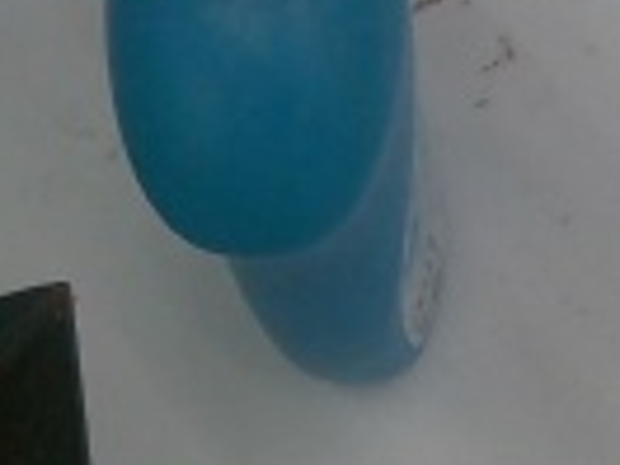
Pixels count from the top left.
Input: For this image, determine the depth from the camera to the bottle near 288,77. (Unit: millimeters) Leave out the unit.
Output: 195
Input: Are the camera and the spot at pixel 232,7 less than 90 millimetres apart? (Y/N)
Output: N.
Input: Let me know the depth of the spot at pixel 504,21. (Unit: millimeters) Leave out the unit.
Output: 371
